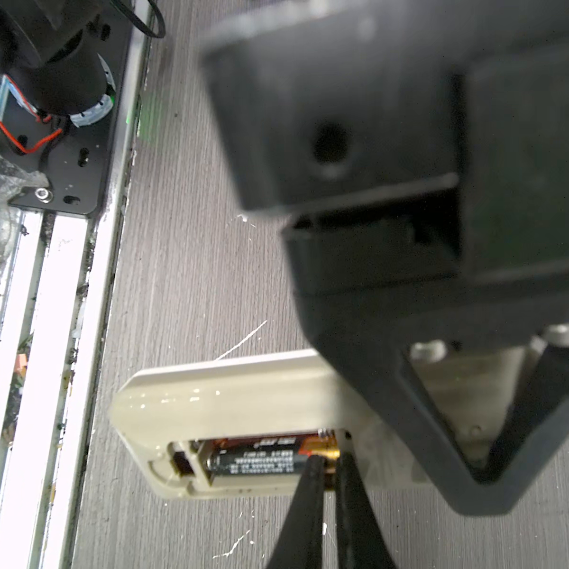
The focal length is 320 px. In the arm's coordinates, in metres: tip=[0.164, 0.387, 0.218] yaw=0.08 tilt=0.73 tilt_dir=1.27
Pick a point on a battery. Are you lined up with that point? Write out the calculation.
Battery: at (262, 455)
Spot straight below the gripper: (254, 394)
Error right in the image ≈ -0.018 m, after correcting for the viewing angle (in raw pixels, the point is right of the landing spot)
Error up in the image ≈ 0.002 m
Image right, in the arm's axes = (cos(yaw), sin(yaw)) = (cos(0.08), sin(0.08)) = (0.997, 0.080)
Image up, in the arm's axes = (-sin(yaw), cos(yaw)) = (-0.080, 0.997)
Move = error right × image right + error up × image up = -0.018 × (0.997, 0.080) + 0.002 × (-0.080, 0.997) = (-0.018, 0.001) m
Target = tip + move = (0.164, 0.387) + (-0.018, 0.001) = (0.146, 0.388) m
Distance to move = √((-0.018)² + 0.001²) = 0.018 m
Lined up (within 0.02 m)? 0.018 < 0.02, so yes
